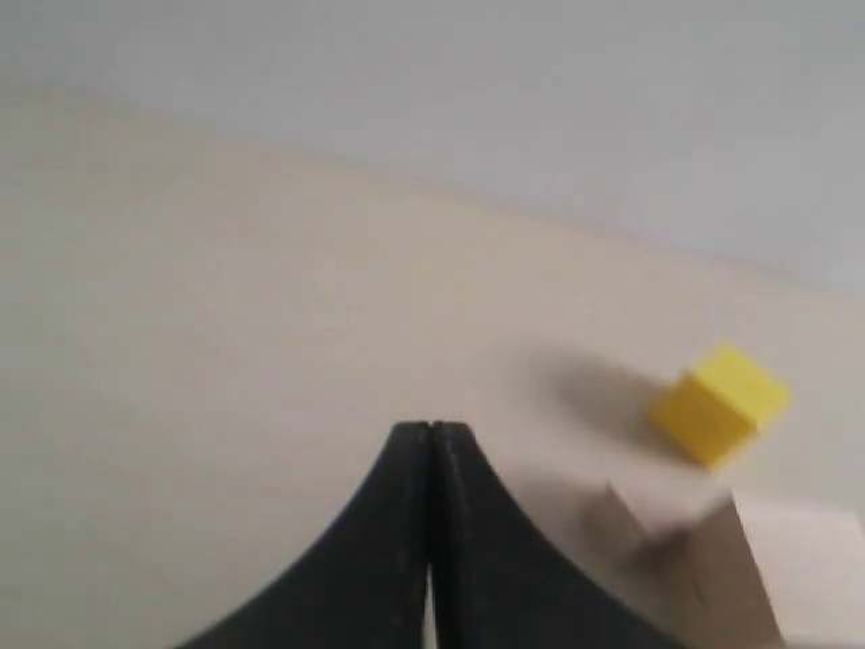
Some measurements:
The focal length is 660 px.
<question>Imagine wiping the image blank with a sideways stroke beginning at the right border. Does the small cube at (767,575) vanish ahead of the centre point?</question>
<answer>yes</answer>
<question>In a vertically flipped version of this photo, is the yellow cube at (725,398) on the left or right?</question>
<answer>right</answer>
